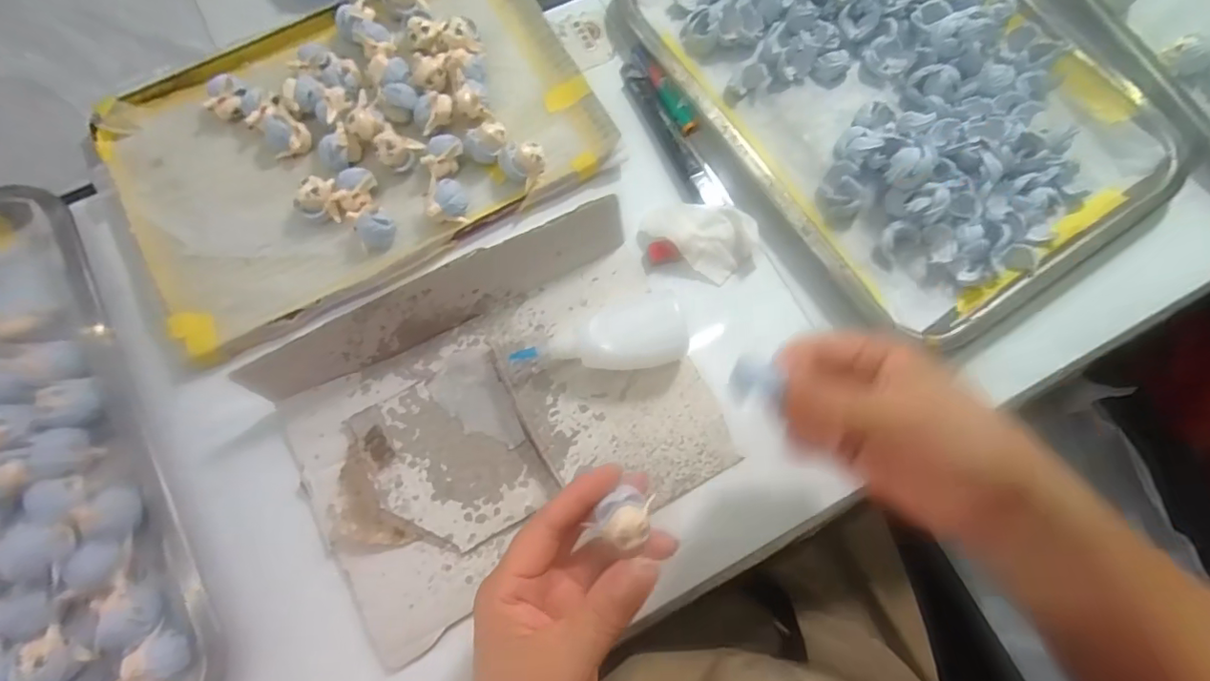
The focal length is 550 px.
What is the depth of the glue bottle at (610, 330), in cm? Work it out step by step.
Edges: (510, 361), (683, 312)
True size ≈ 10.8 cm
Size in pixels = √((683 − 510)² + (361 − 312)²) = 180 px
Depth = focal length × true size / size in pixels = 550 × 10.8 / 180 = 33.0 cm
